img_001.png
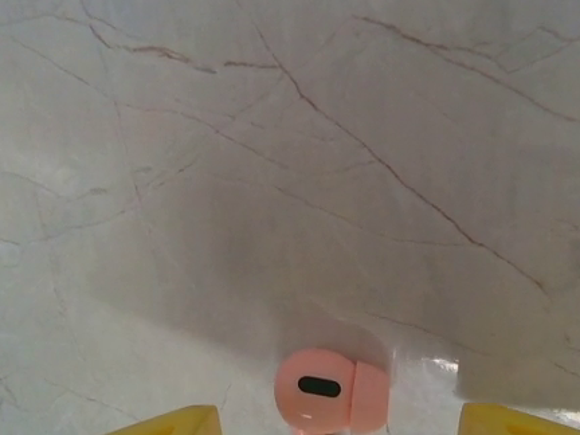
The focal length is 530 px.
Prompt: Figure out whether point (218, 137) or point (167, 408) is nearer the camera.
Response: Point (218, 137).

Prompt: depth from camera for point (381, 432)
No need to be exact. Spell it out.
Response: One hundred five millimetres.

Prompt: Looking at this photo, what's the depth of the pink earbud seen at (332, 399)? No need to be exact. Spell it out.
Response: Ninety-two millimetres.

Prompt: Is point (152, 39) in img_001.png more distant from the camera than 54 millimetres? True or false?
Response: True.

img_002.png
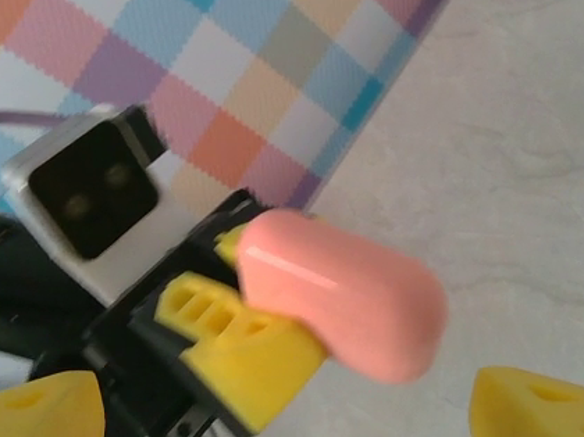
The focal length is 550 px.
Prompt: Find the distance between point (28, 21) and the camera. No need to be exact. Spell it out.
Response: Six hundred seven millimetres.

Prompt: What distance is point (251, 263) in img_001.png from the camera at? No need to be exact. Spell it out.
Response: One hundred three millimetres.

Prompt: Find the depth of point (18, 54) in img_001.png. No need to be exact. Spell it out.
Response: One hundred four millimetres.

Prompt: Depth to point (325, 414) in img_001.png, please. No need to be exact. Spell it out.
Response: Ninety-two millimetres.

